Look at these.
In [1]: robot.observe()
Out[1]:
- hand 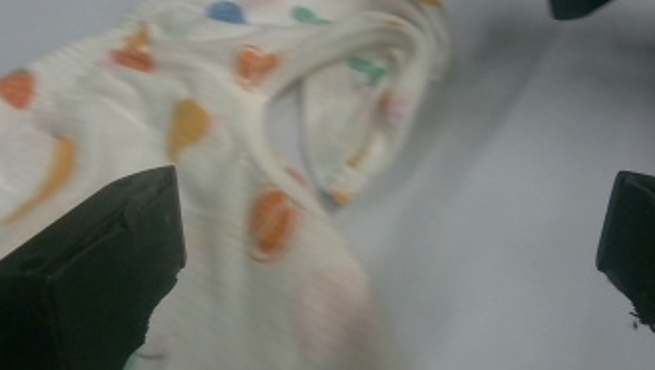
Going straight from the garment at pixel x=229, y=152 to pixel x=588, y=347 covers 179 millimetres.
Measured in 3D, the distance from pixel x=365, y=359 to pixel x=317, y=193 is 73 millimetres.
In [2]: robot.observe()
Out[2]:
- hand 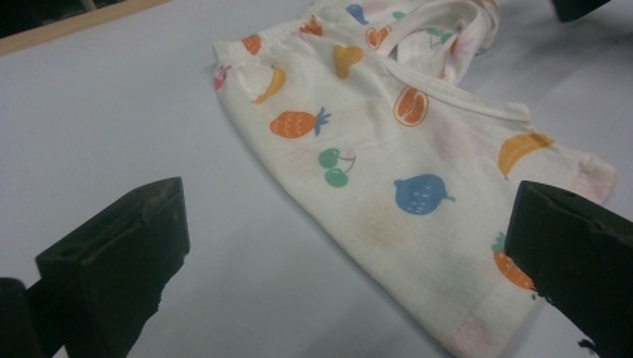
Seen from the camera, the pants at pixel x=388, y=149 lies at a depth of 206 millimetres.
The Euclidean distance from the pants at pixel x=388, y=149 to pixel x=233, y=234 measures 108 millimetres.
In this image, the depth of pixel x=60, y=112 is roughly 244 millimetres.
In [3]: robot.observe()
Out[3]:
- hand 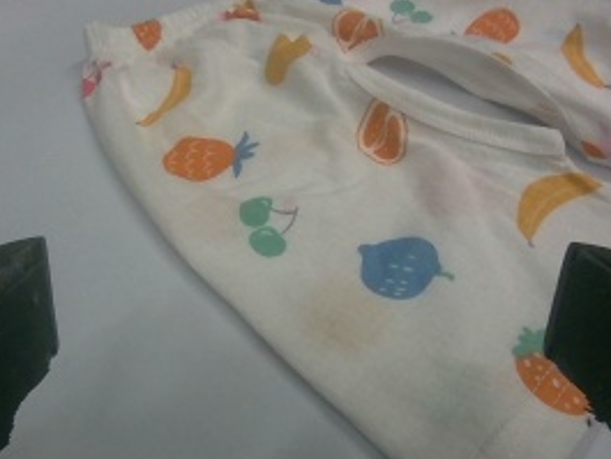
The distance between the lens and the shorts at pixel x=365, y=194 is 210 millimetres.
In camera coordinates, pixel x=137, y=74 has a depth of 256 millimetres.
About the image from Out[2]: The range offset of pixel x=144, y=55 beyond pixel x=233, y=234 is 117 millimetres.
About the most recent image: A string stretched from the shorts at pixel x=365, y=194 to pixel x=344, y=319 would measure 60 millimetres.
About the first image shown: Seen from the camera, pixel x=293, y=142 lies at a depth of 213 millimetres.
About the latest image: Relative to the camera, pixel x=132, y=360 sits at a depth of 156 millimetres.
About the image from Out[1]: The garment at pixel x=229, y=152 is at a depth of 204 millimetres.
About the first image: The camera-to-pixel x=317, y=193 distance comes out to 200 millimetres.
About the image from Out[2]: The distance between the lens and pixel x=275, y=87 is 249 millimetres.
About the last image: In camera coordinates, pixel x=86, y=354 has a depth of 156 millimetres.
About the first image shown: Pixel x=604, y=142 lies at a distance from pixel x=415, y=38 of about 126 millimetres.
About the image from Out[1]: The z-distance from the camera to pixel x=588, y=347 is 179 millimetres.
